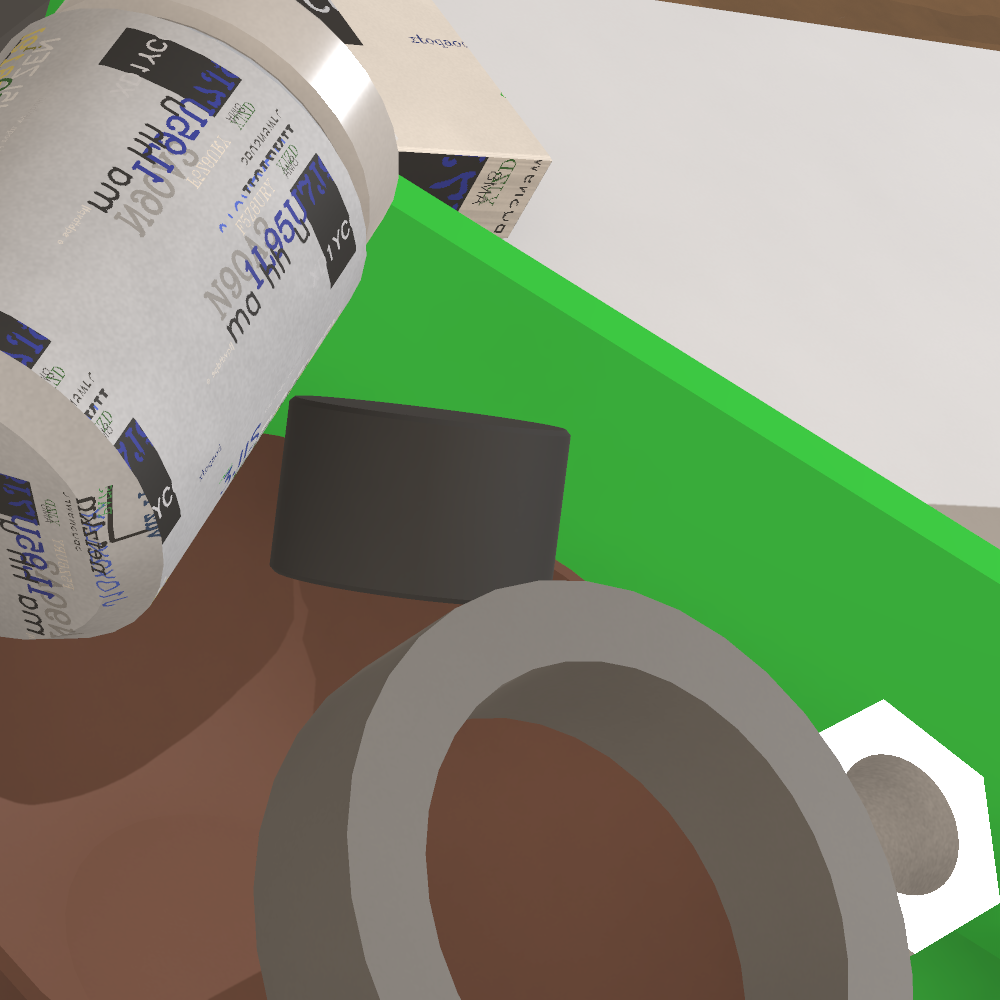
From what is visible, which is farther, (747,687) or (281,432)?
(281,432)

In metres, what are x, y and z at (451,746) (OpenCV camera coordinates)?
(-0.009, 0.044, 0.593)

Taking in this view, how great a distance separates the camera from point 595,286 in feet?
2.566

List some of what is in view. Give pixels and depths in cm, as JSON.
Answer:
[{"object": "cylinder", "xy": [416, 499], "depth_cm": 54.1}]

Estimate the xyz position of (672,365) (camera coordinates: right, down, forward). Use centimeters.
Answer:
(3.2, -2.5, 61.7)

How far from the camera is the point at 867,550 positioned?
61.7cm

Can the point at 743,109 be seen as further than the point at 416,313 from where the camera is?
Yes

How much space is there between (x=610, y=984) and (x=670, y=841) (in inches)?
1.13

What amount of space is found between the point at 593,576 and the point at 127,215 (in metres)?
0.188

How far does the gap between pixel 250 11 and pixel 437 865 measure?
0.163 meters

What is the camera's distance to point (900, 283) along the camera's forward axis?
2.808 feet

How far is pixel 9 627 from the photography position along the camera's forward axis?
0.493 metres

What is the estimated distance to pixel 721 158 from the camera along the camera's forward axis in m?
0.862

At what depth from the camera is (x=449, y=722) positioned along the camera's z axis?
1.515 ft

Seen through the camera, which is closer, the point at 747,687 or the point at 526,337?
the point at 747,687

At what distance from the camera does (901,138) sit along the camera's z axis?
0.923 m

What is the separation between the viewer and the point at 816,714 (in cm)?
63.7

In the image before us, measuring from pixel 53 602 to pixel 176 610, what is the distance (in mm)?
98
